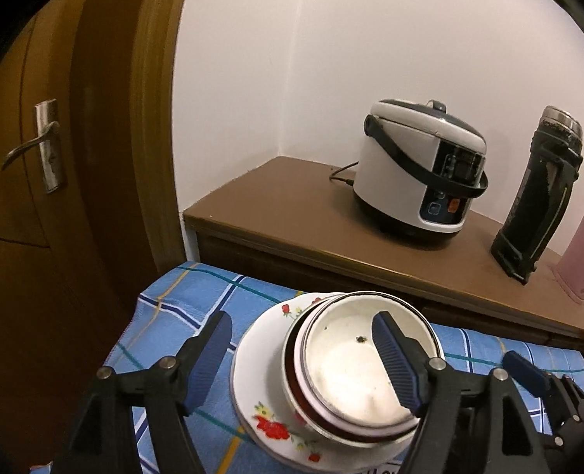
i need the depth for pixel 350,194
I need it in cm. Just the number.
46.5
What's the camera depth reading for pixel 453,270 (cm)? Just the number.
28.9
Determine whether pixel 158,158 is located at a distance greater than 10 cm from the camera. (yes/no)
yes
